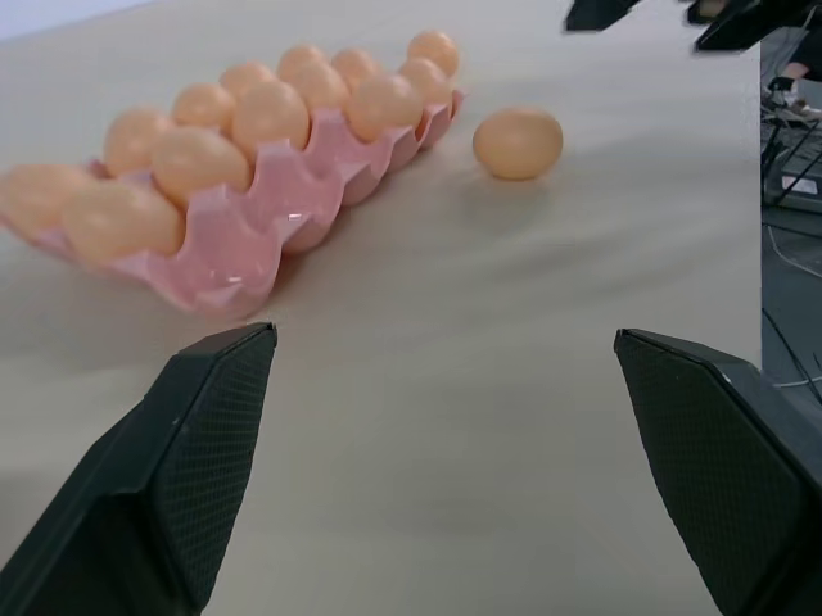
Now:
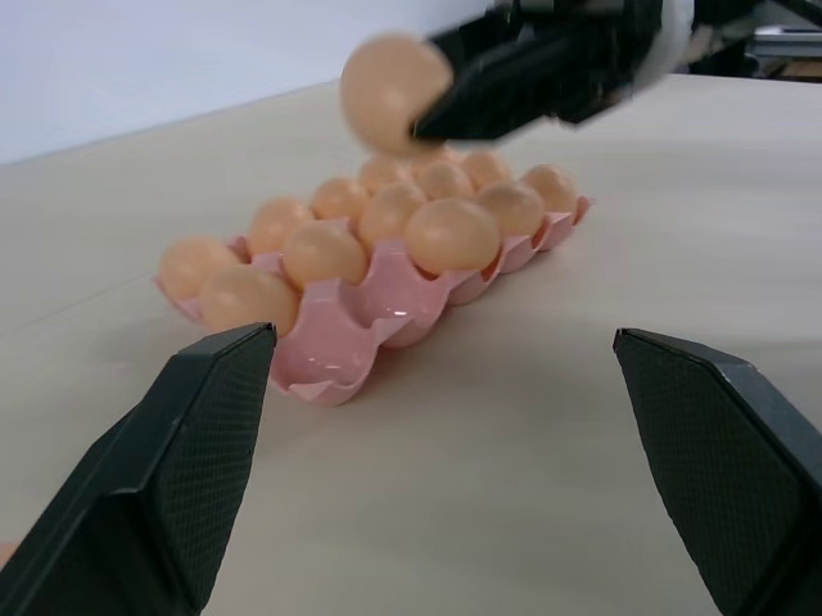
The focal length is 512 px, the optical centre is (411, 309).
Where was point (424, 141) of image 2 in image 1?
moved
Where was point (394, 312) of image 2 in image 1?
[290, 215]
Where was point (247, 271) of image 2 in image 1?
[114, 189]
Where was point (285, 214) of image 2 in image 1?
[146, 127]
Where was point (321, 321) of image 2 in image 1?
[212, 232]
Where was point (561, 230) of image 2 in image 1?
[440, 123]
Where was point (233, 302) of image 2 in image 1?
[106, 223]
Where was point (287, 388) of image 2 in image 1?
[190, 303]
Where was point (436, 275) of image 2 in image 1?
[325, 175]
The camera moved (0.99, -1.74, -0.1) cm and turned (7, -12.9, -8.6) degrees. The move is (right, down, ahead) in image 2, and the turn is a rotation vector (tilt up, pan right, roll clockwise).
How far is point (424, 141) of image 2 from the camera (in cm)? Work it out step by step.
In image 1: it moved, so can't triangulate
Depth ≈ 17.7 cm
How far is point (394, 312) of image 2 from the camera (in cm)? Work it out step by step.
In image 1: (290, 215)
Lens distortion: small
Corrected for the turn = (290, 215) rotated by (-7, 12.9, 8.6) degrees = (418, 272)
Disparity in y = 272 − 312 = -40 px
Pixels from centre = 272 − 309 = -37 px
Depth = (focal length × move down − pixels from centre × move ahead) / disparity = (512 × (-1.74) − (-37) × (-0.1)) / (-40) = (-890.88 − 3.7) / (-40) = -894.58 / (-40) = 22.4 cm
